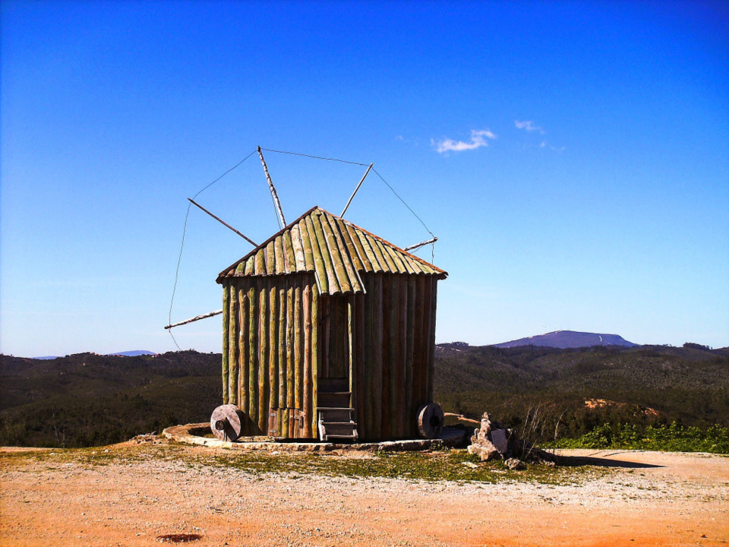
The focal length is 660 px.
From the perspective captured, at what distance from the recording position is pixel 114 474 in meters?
10.0

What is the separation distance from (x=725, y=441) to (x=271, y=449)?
12.0 metres

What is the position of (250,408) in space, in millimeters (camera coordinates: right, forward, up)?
(-2391, 13820, -2820)

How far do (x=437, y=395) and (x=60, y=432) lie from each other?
66.7ft

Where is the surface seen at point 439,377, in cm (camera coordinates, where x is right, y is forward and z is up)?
(514, 4538, -712)

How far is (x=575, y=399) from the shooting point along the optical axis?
2906cm

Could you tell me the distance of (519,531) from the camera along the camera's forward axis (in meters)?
7.55

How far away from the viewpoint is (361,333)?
13.7 m

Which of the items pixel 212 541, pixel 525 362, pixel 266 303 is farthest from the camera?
pixel 525 362

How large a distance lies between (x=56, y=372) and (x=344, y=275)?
112 feet

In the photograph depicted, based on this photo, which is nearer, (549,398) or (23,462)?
(23,462)

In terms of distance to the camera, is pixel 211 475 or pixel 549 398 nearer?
pixel 211 475

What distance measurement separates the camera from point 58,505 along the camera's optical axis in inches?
313

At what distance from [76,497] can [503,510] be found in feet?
17.9

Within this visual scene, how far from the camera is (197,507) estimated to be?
800cm

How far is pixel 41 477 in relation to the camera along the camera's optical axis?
31.8 ft

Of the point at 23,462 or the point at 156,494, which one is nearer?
the point at 156,494

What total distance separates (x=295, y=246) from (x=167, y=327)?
404 centimetres

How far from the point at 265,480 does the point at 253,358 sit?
14.5 ft

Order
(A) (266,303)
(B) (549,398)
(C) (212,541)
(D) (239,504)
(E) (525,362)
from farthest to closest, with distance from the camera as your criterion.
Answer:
(E) (525,362) → (B) (549,398) → (A) (266,303) → (D) (239,504) → (C) (212,541)

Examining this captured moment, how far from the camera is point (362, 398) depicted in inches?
535

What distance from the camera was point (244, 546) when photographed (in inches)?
258

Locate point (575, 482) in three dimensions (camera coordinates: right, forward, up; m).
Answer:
(3.43, 10.74, -3.40)
